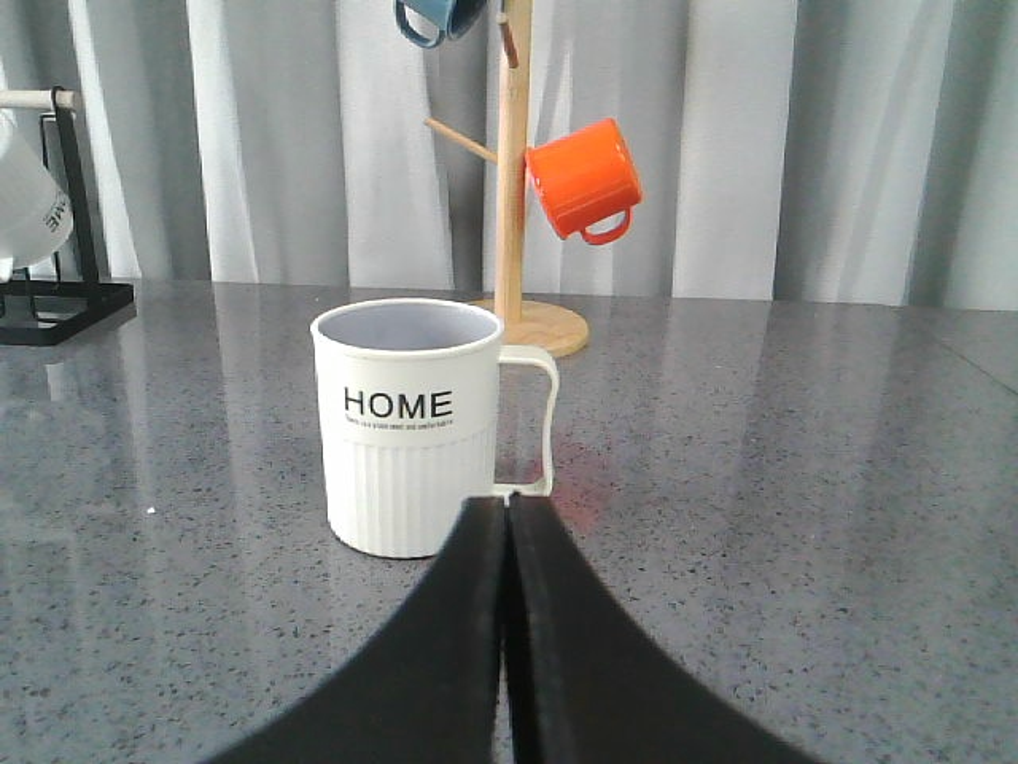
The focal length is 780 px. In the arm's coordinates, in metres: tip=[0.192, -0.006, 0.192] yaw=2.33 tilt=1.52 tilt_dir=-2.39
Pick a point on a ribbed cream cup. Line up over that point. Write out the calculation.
Ribbed cream cup: pixel (417, 425)
Spot straight below the gripper: below the picture
Gap right in the picture ≈ -0.038 m
Gap up in the picture ≈ 0.181 m
Picture right, in the arm's axes = (cos(yaw), sin(yaw)) = (cos(2.33), sin(2.33)) = (-0.688, 0.725)
Picture up, in the arm's axes = (-sin(yaw), cos(yaw)) = (-0.725, -0.688)
Move = gap right × picture right + gap up × picture up = -0.038 × (-0.688, 0.725) + 0.181 × (-0.725, -0.688) = (-0.105, -0.152) m
Goal = tip + move = (0.192, -0.006) + (-0.105, -0.152) = (0.087, -0.158) m
Length of the move = √((-0.105)² + (-0.152)²) = 0.185 m
Lined up before moving (within 0.02 m)? 0.185 ≥ 0.02, so no
